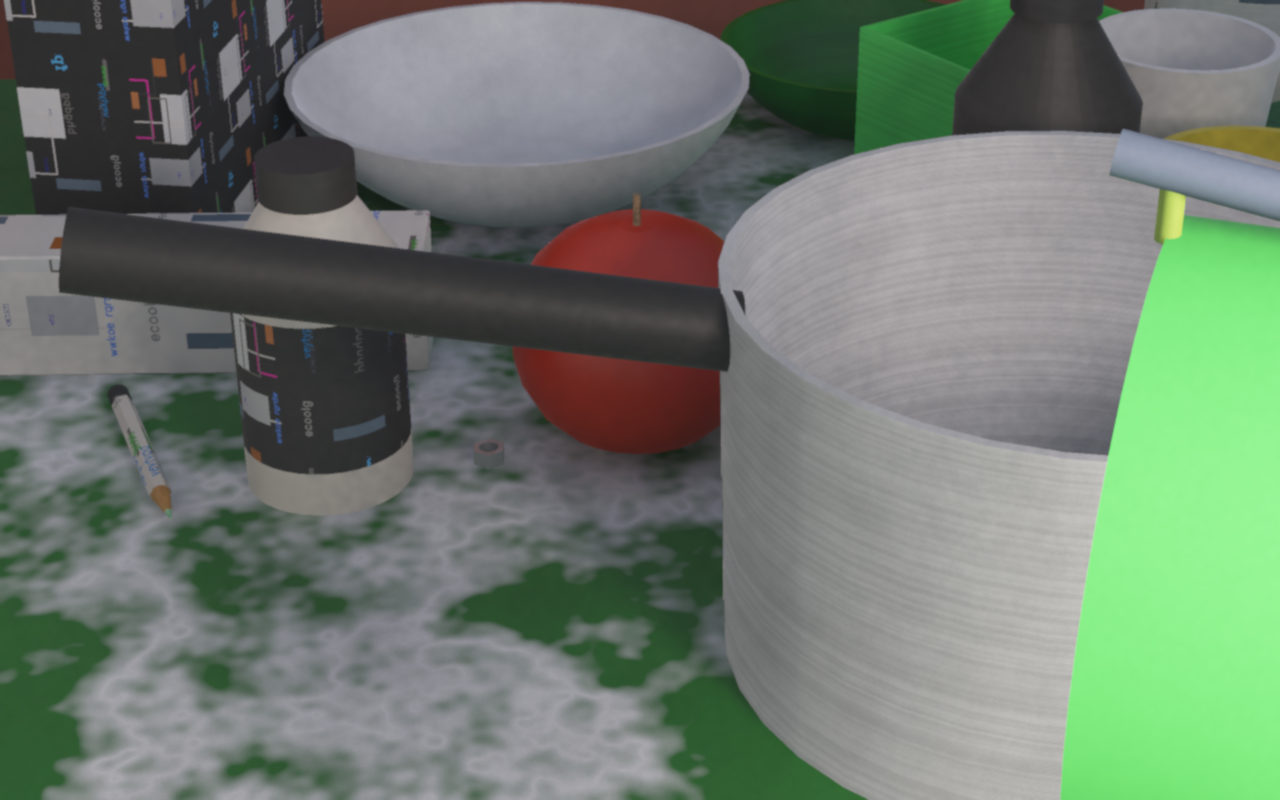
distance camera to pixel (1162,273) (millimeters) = 293
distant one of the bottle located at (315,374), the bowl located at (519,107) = bowl
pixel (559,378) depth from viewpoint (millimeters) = 699
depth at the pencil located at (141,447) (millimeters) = 726
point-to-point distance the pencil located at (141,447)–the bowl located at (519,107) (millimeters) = 311
